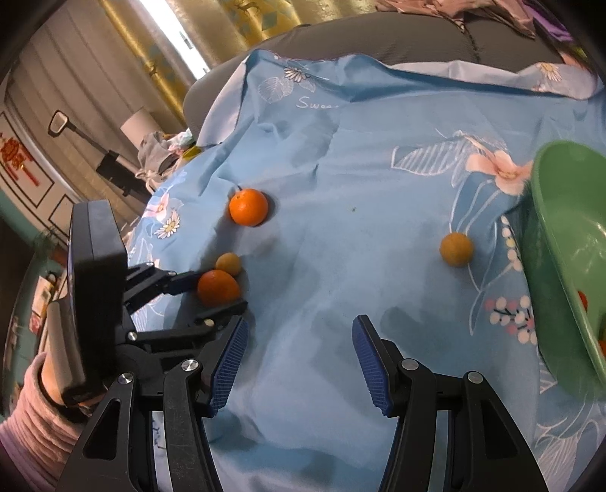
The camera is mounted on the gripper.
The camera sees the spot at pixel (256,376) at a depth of 6.6 inches.
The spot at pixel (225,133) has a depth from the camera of 20.3 inches.
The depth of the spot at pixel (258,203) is 9.9 inches.
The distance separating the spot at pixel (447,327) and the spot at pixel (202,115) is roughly 26.9 inches.
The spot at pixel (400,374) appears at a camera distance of 2.8 inches.
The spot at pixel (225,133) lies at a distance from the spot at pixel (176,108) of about 26.9 inches.
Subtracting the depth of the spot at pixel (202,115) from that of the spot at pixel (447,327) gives -14.7 inches.
